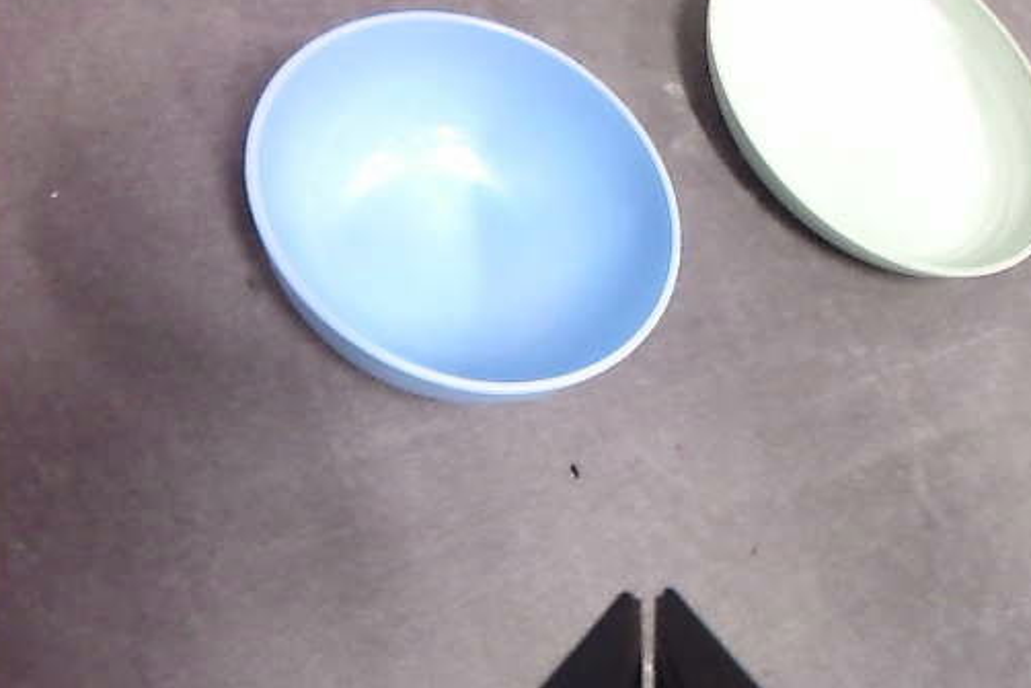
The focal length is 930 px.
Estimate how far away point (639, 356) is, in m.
0.36
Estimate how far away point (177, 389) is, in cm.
28.7
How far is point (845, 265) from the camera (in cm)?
42.3
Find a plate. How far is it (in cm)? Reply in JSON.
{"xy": [882, 91], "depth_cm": 47.3}
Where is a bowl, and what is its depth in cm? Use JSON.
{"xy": [465, 208], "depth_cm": 34.1}
